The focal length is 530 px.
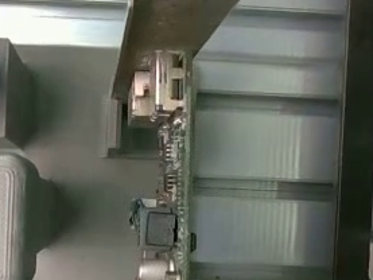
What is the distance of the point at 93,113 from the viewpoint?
242 mm

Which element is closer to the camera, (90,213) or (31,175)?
(31,175)

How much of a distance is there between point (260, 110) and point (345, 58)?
4.1 centimetres

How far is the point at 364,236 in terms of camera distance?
0.240 m

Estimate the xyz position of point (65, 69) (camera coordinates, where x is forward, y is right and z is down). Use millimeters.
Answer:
(243, -55, -32)

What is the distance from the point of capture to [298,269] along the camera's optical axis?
25.1 cm

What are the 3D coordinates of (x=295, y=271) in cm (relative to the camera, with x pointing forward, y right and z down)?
(25.1, 5.1, 6.2)

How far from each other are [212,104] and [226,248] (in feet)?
0.220

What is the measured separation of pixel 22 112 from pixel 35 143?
0.071ft

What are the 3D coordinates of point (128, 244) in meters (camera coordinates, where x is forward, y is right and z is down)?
(0.237, -0.026, 0.047)

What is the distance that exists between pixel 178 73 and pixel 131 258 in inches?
4.91

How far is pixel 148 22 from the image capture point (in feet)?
0.400

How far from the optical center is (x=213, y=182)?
25.0cm

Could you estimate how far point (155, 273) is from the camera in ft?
0.473

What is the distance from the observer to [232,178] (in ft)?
0.826

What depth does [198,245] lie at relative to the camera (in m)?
0.246

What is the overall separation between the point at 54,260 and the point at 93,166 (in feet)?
0.152

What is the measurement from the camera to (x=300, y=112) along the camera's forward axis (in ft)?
0.849

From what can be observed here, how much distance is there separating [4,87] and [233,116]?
107mm

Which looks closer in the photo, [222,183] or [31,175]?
[31,175]
